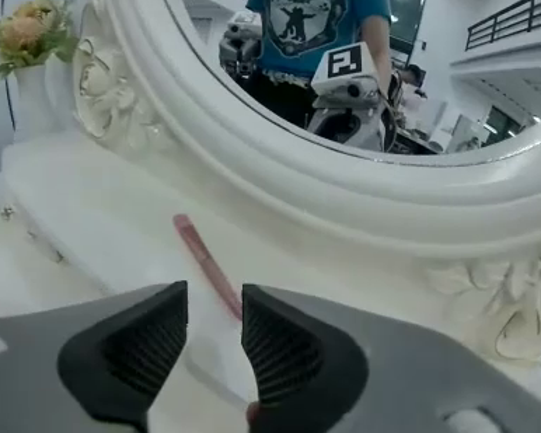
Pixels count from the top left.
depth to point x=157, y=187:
19.9 centimetres.
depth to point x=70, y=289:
16.3 centimetres.
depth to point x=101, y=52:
13.7 centimetres.
